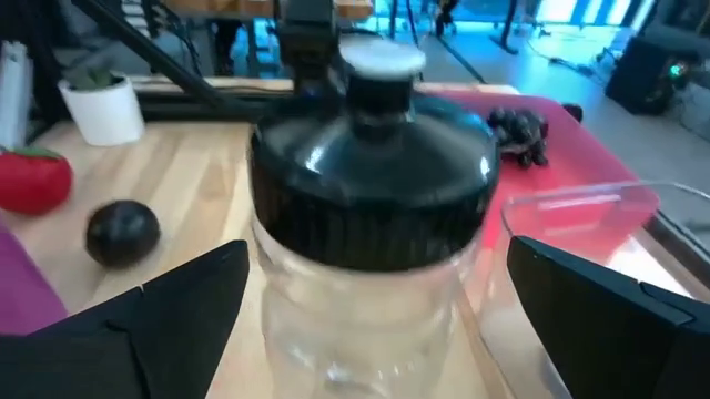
Reading the image from its left edge, does the dark round fruit at pixel (122,237) come later than the black screw lid at pixel (328,203)?
no
Turn this photo upside down. Is the gripper then to the right or left of the dark round fruit at pixel (122,237)?
left
If this scene were split into depth-ordered layers for compositing, would the layer for the black screw lid at pixel (328,203) sit below the layer for the dark round fruit at pixel (122,237)?
no
